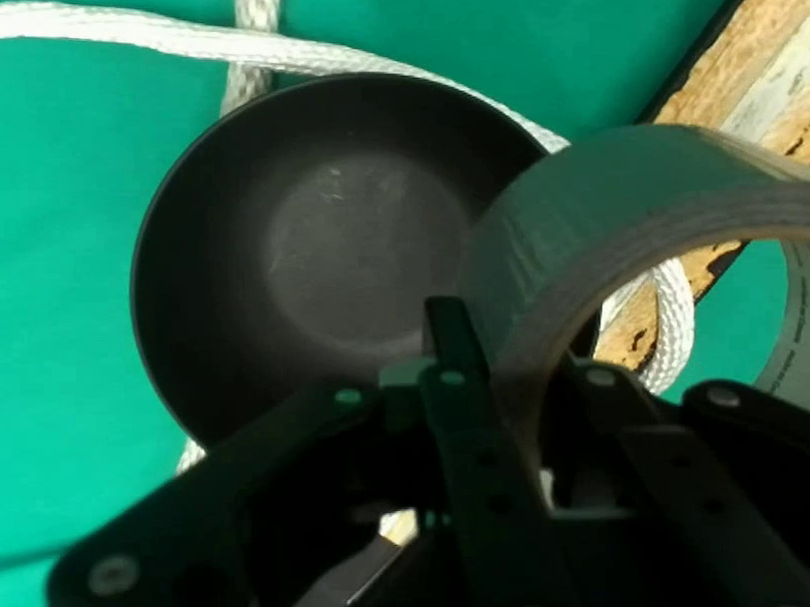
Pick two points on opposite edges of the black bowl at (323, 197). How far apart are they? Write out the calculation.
True size ≈ 15.6 cm
Edge pixels: (189, 433), (408, 78)
Size in pixels = √((408 − 189)² + (433 − 78)²) = 417 px
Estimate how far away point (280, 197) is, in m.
0.31
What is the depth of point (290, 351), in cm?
33.3
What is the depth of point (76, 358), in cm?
35.4
